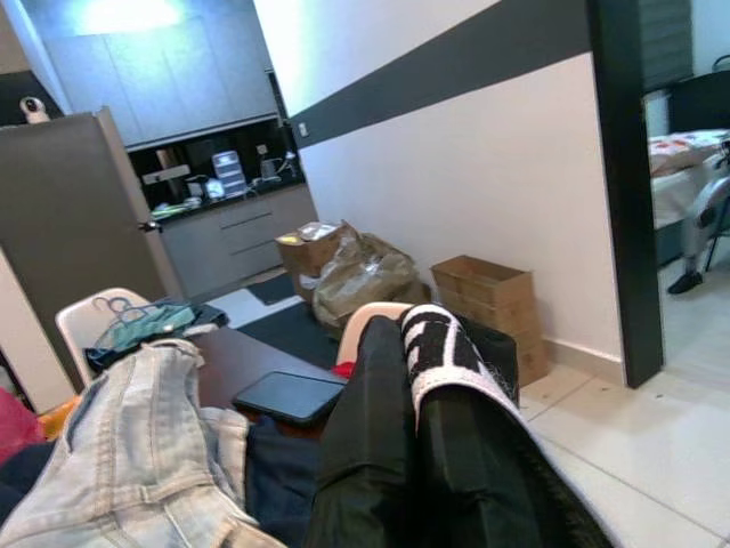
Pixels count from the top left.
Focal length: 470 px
Operator: What depth does the camera see the phone located at (290, 397) at?
Robot: 21.3 inches
Operator: From the camera's point of view, which is nearer: pixel (605, 120) or pixel (258, 392)?
Robot: pixel (258, 392)
Operator: Pixel (614, 82) is further than pixel (200, 454) by how much?
Robot: 31.5 inches
Operator: From where the camera is, is pixel (667, 383) the more distant one compared to pixel (230, 474)? Answer yes or no.
Robot: yes
Operator: please estimate depth for pixel (570, 47)
Robot: 45.3 inches
Operator: Can you estimate how far the phone located at (290, 397) is from pixel (605, 120)?
Robot: 41.3 inches
